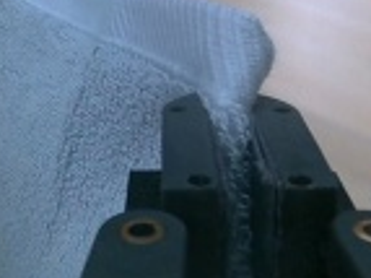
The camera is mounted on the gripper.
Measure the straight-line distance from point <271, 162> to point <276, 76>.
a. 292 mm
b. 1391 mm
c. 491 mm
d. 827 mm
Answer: a
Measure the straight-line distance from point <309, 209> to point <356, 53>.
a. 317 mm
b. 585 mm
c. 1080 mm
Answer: a
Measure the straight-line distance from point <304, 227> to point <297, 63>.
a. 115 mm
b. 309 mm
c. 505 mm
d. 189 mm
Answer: b
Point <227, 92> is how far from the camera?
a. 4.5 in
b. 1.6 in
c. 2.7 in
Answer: a
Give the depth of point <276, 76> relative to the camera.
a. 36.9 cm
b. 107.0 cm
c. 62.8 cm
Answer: a
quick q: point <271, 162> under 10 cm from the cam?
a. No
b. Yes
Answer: b
